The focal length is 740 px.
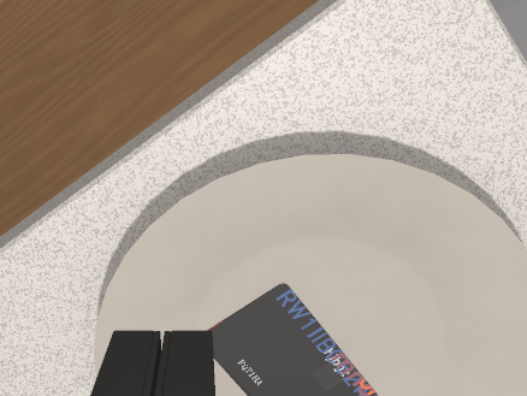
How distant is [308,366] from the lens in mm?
376

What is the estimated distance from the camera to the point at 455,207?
1.083 feet

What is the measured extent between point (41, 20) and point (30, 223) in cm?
62.6

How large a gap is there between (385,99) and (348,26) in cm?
3.6

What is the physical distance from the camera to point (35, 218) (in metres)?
0.35

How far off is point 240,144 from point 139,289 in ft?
0.27

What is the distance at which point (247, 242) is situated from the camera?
345mm

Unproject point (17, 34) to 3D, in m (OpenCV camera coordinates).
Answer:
(-0.310, -0.206, 0.915)

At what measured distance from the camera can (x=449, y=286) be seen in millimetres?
357

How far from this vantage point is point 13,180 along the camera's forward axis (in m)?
0.99

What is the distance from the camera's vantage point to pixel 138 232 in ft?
1.14

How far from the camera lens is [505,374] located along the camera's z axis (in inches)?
14.55

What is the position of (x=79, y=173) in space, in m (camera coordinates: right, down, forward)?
(-0.251, -0.033, 0.991)

